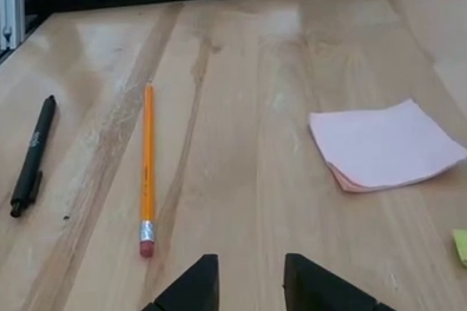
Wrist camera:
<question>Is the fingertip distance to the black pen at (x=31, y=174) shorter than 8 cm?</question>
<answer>nope</answer>
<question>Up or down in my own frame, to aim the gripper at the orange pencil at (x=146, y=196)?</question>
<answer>down</answer>
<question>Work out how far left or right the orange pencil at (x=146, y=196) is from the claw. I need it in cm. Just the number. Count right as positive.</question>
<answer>-5.1</answer>
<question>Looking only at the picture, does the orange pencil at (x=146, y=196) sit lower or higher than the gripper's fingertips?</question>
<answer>higher</answer>
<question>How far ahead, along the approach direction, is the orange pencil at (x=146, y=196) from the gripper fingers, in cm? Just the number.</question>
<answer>12.4</answer>
